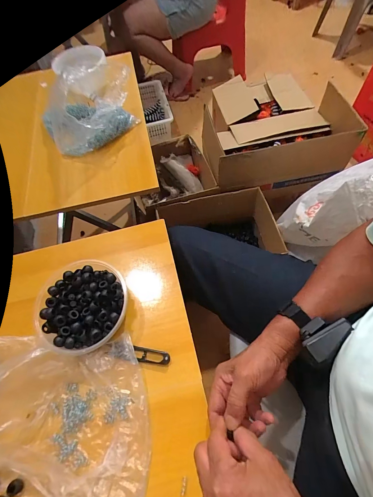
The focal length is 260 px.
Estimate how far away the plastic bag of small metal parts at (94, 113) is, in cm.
60.2
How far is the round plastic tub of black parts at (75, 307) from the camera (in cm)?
41.4
